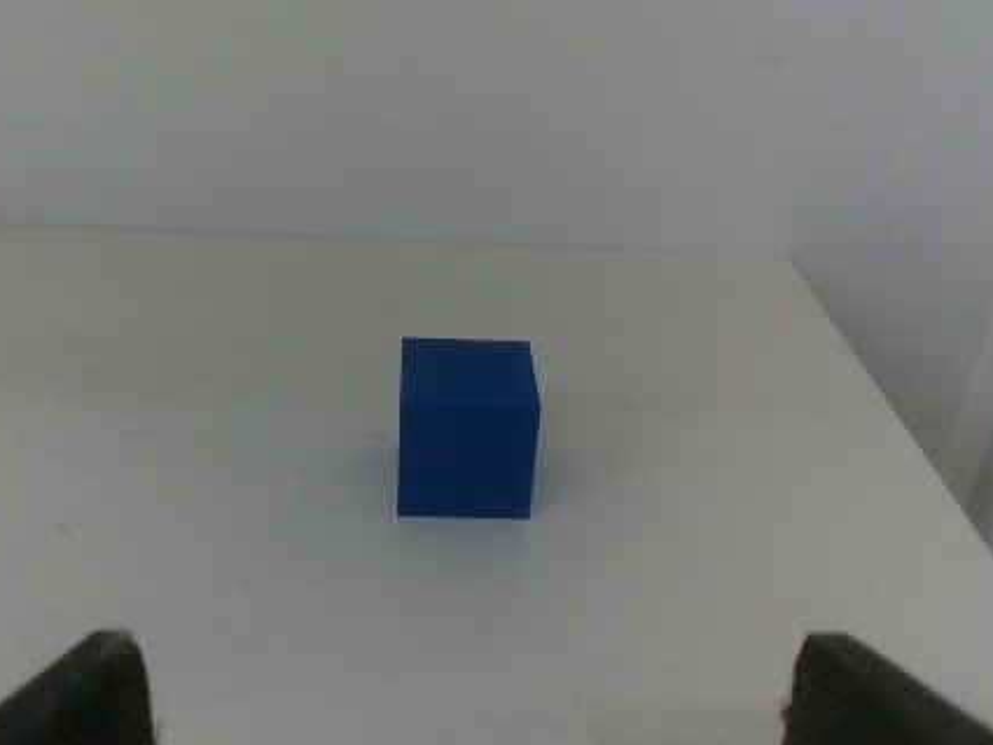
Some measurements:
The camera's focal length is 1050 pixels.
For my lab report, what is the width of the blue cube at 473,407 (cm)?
5.0 cm.
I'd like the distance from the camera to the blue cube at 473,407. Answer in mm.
374 mm.
